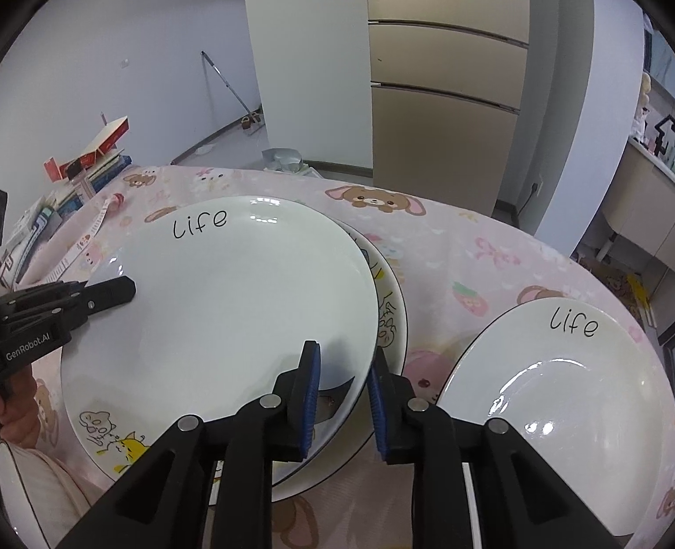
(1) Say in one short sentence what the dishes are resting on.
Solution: The dishes are on a pink patterned tablecloth.
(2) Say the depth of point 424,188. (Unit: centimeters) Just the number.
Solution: 101.9
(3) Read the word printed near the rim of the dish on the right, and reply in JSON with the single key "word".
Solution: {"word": "life"}
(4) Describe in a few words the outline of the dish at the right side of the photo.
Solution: Round
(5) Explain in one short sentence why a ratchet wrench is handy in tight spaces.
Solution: It can keep turning a nut with short back-and-forth swings, without being lifted off and repositioned.
